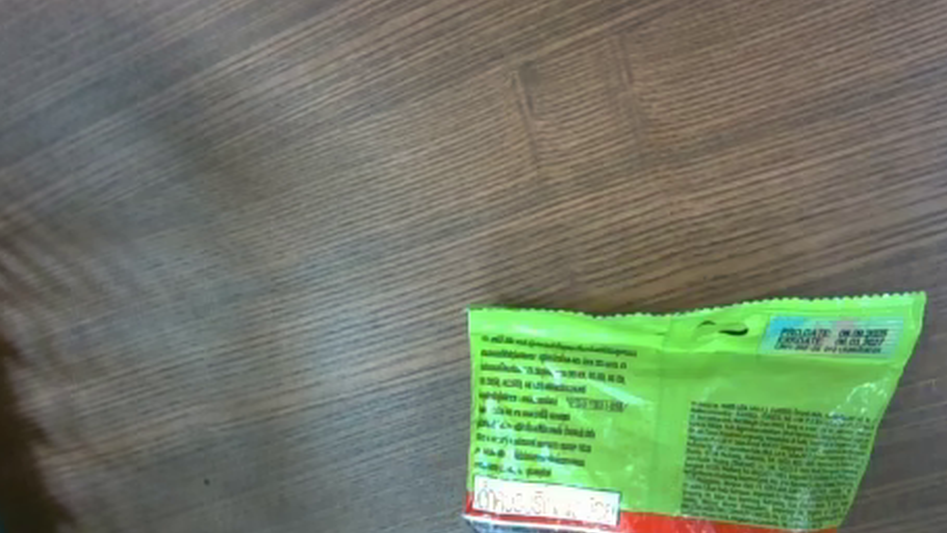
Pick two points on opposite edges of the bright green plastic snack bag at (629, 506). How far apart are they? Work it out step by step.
Physical size ≈ 12.3 cm
Edge pixels: (467, 498), (841, 518)
Size in the image = √((841 − 467)² + (518 − 498)²) = 375 px
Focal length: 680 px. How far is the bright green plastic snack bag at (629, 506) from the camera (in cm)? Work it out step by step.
Distance = focal length × physical size / size in the image = 680 × 12.3 / 375 = 22.3 cm
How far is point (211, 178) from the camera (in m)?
0.261
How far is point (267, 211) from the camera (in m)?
0.260
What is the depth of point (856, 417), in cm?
21.4
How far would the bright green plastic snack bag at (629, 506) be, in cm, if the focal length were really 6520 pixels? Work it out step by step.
Distance = focal length × physical size / size in the image = 6520 × 12.3 / 375 = 213.9 cm
